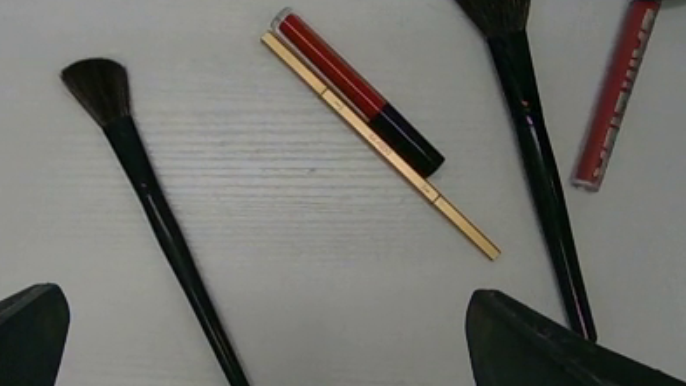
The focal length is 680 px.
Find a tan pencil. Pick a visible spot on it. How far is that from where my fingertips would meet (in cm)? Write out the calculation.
Where the fingertips would meet: pixel (266, 300), depth ≈ 14.9 cm
Tan pencil: pixel (308, 75), depth ≈ 32.1 cm
Forward = object depth - fingertip depth = 32.1 - 14.9 = 17.2 cm
Right of the fingertips ≈ 1.3 cm
Down from the fingertips ≈ -8.6 cm
Straight-line distance = √(forward² + right² + down²) = √(17.2² + 1.3² + (-8.6)²) = 19.3 cm
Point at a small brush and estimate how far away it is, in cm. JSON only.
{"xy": [95, 81], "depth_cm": 31.7}
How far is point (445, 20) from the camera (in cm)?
32.6
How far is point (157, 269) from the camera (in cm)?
32.3
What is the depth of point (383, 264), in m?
0.322
